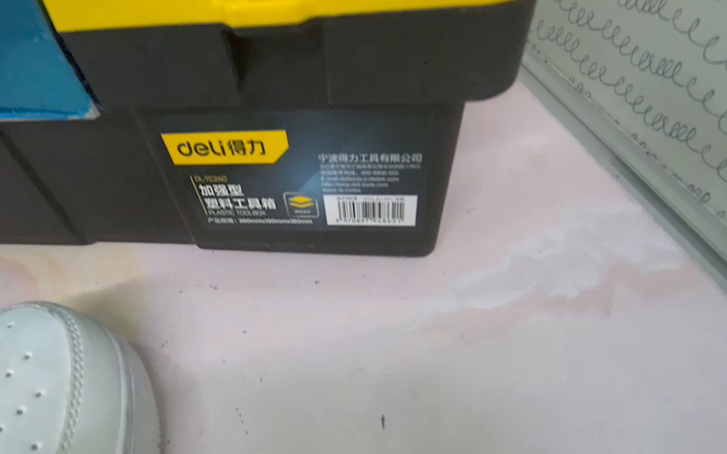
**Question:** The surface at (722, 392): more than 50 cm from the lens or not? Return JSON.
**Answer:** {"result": false}

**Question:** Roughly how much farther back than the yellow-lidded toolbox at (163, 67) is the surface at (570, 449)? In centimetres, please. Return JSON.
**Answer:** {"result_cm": 3.8}

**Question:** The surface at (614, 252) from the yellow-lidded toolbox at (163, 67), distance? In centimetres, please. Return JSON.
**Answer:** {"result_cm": 22.2}

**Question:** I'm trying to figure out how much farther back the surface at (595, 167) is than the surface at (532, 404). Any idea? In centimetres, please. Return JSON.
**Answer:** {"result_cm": 8.7}

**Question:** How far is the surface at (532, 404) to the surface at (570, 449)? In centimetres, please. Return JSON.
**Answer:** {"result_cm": 1.9}

